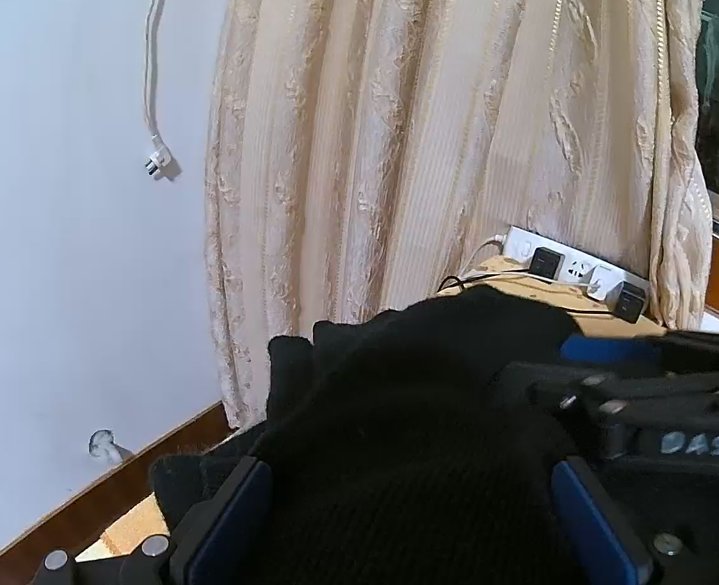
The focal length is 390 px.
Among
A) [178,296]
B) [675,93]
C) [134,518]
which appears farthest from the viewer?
[178,296]

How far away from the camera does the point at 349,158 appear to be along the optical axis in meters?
0.67

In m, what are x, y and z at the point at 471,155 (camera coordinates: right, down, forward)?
(0.153, -0.200, 0.525)

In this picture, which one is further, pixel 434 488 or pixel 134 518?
pixel 134 518

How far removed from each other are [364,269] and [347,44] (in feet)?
1.36

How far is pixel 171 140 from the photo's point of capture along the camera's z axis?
2.283 ft

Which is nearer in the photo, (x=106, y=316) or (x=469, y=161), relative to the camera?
(x=469, y=161)

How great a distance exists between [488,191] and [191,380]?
81.9 cm

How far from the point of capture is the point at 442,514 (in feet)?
0.29

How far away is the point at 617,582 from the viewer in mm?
52

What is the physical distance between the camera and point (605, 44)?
14.61 inches

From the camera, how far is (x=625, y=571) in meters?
0.05

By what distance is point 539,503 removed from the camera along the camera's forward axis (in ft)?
0.29

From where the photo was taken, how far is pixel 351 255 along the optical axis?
70.6 centimetres

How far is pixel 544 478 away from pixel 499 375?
0.06m

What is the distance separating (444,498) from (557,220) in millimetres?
553

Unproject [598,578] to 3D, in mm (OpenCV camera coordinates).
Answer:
(53, 63, 59)
